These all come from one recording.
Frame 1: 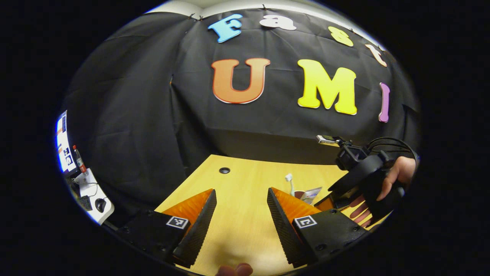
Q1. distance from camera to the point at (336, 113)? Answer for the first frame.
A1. ~19.4 in.

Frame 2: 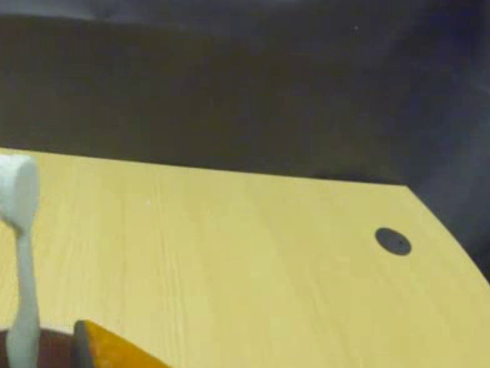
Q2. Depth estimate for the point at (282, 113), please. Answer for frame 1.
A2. ~22.6 in.

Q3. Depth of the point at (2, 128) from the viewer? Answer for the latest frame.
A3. ~16.2 in.

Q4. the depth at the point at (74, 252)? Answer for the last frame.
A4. ~12.2 in.

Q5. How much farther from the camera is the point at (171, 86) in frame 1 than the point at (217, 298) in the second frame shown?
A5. 9.9 in.

